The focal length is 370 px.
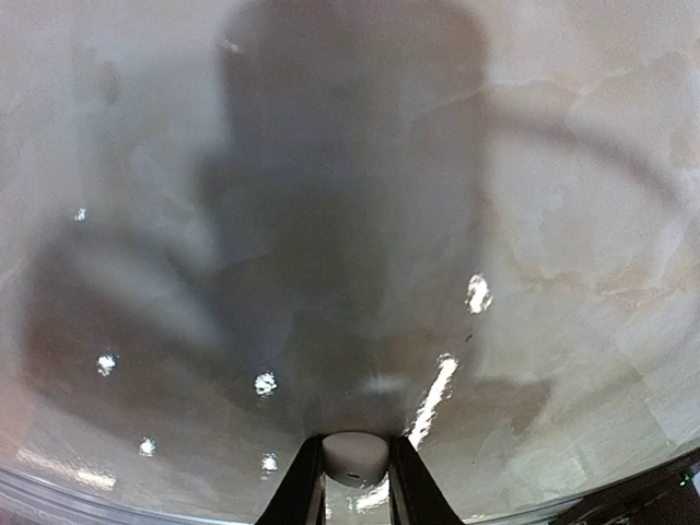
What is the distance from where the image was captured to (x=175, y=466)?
3.91 inches

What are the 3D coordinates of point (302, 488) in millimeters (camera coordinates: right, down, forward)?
(-10, 48, 68)

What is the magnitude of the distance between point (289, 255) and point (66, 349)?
0.063 metres

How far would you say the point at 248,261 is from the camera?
0.060 meters

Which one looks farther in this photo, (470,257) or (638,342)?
(638,342)

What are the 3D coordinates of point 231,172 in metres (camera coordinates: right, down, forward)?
(-0.018, -0.013, 0.052)

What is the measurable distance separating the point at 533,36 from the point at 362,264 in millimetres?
46

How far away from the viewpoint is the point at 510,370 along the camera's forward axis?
8.2 centimetres

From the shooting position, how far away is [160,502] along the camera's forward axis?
0.393 ft

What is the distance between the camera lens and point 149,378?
7.5cm

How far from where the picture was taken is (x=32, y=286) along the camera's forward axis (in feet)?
0.195

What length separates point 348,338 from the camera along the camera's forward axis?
2.81 inches

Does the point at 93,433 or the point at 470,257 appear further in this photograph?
the point at 93,433

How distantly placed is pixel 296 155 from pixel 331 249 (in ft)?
0.055

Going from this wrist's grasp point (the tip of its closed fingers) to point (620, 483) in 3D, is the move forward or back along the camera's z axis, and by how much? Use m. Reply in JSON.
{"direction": "forward", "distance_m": 0.077}

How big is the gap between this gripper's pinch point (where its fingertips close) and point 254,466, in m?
0.033

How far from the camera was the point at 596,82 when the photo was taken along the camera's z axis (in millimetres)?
47

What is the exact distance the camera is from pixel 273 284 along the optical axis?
63mm

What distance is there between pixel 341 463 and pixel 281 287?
51 millimetres

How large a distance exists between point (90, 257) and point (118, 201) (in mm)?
14

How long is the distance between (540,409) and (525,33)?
9.7 cm

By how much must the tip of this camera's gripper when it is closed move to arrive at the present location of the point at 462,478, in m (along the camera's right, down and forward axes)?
(0.039, 0.026, 0.023)

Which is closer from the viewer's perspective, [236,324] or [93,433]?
[236,324]

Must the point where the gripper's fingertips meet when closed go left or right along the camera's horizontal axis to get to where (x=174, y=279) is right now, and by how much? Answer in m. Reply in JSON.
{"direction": "left", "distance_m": 0.033}

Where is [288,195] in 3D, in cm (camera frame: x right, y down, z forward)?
(-1.0, -1.0, 5.5)
